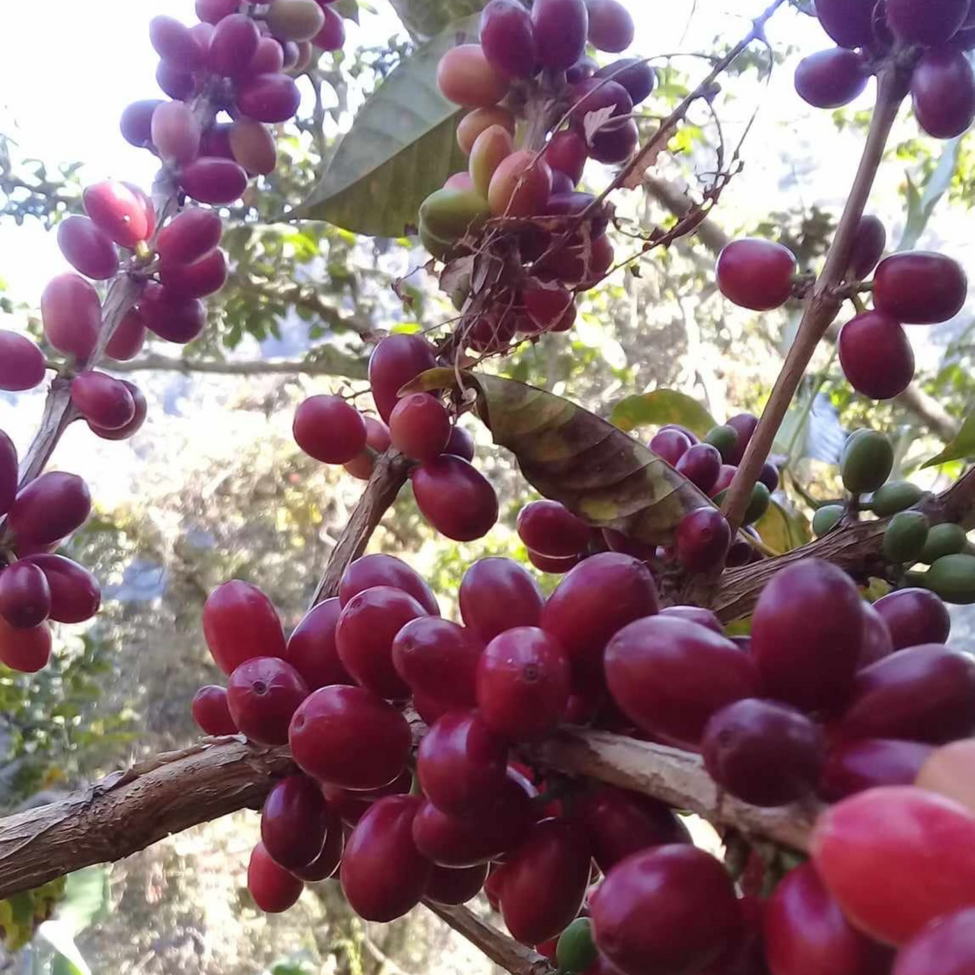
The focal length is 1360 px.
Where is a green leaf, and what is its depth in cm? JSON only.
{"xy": [579, 456], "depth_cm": 21.6}
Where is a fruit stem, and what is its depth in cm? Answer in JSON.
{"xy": [817, 299], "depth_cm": 22.9}
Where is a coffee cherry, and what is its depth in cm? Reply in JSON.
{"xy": [675, 675], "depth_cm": 15.3}
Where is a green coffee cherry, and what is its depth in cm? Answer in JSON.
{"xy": [453, 212], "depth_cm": 24.5}
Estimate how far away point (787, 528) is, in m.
0.278
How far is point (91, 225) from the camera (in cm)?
28.7
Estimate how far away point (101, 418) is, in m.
0.278
